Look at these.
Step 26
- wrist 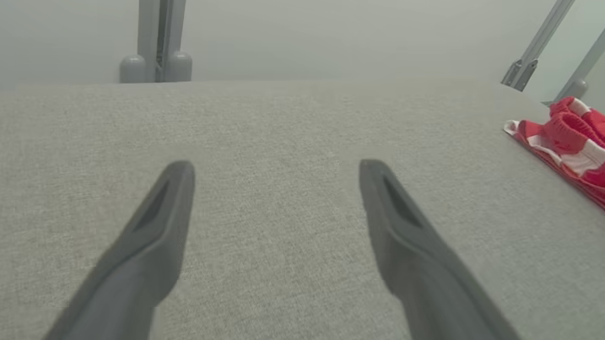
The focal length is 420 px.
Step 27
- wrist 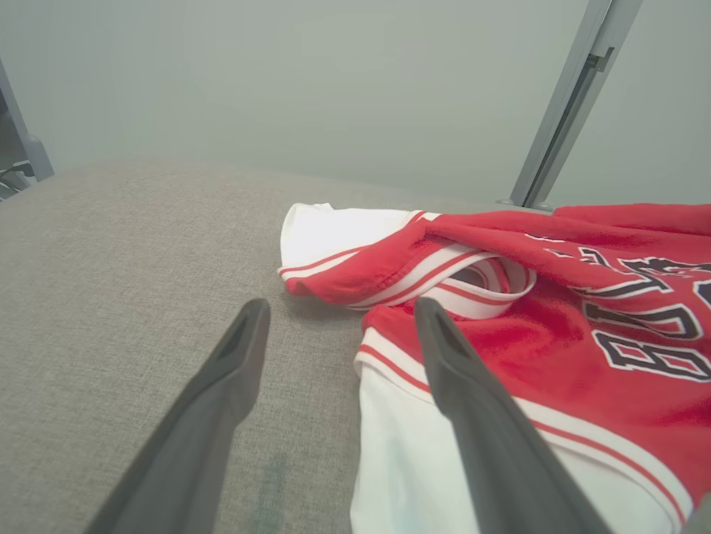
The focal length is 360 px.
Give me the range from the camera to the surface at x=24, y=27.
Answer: The scene depth at the surface at x=24, y=27 is 558 mm.
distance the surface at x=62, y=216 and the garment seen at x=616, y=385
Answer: The surface at x=62, y=216 and the garment seen at x=616, y=385 sit about 389 mm from each other.
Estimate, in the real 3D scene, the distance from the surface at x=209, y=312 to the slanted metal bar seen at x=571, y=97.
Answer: Straight-line distance, the surface at x=209, y=312 to the slanted metal bar seen at x=571, y=97: 645 mm.
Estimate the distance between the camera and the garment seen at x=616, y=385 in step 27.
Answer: The garment seen at x=616, y=385 in step 27 appears at a camera distance of 180 mm.
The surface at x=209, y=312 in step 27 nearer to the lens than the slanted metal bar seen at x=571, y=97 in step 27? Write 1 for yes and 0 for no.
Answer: 1
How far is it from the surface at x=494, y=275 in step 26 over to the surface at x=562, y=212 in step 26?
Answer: Straight-line distance, the surface at x=494, y=275 in step 26 to the surface at x=562, y=212 in step 26: 122 mm.
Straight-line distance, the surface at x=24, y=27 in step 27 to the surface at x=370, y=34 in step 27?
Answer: The vector from the surface at x=24, y=27 in step 27 to the surface at x=370, y=34 in step 27 has a length of 574 mm.
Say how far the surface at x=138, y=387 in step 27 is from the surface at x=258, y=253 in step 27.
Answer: From the surface at x=138, y=387 in step 27 to the surface at x=258, y=253 in step 27 it is 114 mm.
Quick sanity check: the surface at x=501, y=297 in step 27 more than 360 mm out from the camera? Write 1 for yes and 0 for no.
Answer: 0
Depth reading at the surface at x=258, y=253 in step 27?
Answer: The surface at x=258, y=253 in step 27 lies at roughly 258 mm from the camera.
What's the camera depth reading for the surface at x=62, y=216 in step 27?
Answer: The scene depth at the surface at x=62, y=216 in step 27 is 284 mm.
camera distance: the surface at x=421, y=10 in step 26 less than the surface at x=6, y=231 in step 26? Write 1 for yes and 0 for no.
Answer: 0
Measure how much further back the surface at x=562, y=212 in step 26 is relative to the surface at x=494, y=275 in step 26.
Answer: Along the optical axis, the surface at x=562, y=212 in step 26 lies beyond the surface at x=494, y=275 in step 26 by 79 mm.
